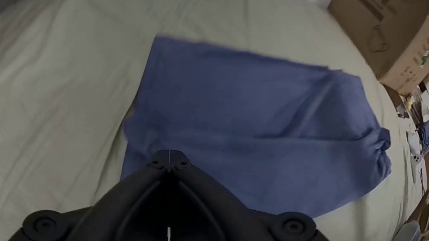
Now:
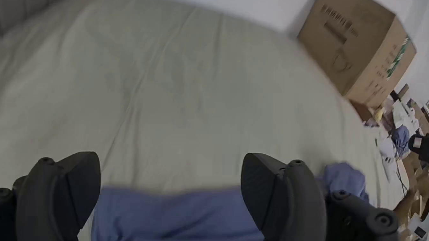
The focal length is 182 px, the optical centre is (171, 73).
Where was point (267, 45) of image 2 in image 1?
[301, 16]
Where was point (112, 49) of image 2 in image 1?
[114, 22]
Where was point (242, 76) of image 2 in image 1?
[279, 52]
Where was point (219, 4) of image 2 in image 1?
out of view
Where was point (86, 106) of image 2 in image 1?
[77, 101]
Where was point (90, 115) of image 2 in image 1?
[81, 114]
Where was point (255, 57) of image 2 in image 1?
[291, 29]
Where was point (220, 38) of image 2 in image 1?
[248, 5]
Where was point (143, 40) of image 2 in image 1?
[155, 9]
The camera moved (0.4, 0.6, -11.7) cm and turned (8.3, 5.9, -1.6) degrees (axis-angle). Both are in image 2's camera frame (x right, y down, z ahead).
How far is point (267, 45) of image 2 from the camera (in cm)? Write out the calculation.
In image 1: (301, 16)
Lens distortion: too large to triangulate
Estimated depth ≈ 79.3 cm
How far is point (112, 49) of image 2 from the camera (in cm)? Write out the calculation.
In image 1: (114, 22)
Lens distortion: small
Corrected for the turn = (114, 22) rotated by (-8.3, -5.9, 1.6) degrees = (96, 46)
Shift in x = 96 - 112 = -16 px
Pixels from centre = 96 - 171 = -75 px
Depth = (focal length · move right - pixels from centre · move ahead) / shift = (182 · 0.4 - (-75) · (-11.7)) / (-16) = (72.8 - 877.5) / (-16) = -804.7 / (-16) = 50.3 cm
